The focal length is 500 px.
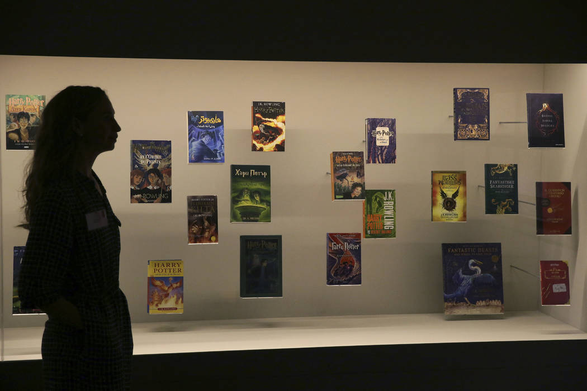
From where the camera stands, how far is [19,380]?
7.98 feet

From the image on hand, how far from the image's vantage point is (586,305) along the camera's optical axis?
289 cm

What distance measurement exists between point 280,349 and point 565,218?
1.84 m

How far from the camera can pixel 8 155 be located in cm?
259

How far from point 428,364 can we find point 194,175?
165 cm

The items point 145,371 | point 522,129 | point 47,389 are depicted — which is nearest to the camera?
point 47,389

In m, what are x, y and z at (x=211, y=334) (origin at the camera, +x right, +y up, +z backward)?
(-0.46, -0.77, -2.78)

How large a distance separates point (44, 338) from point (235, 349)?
1.26m

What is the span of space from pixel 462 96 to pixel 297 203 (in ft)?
3.85

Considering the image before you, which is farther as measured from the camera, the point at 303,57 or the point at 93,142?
the point at 303,57

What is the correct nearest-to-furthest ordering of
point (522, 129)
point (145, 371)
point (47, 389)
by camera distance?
point (47, 389), point (145, 371), point (522, 129)

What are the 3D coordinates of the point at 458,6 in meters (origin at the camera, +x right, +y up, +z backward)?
(0.89, 1.02, -2.71)

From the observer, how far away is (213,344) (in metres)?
2.64

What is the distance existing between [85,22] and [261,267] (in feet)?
5.25

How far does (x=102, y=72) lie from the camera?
2.72 meters

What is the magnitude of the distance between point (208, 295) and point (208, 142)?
90 centimetres

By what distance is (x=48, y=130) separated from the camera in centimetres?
150

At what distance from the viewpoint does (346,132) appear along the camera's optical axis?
306 centimetres

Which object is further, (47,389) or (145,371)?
(145,371)

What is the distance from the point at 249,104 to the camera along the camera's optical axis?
117 inches

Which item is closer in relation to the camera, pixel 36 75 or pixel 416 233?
pixel 36 75

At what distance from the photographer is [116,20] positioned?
251 cm

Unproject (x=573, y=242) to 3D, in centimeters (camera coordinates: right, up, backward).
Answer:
(167, -28, -299)
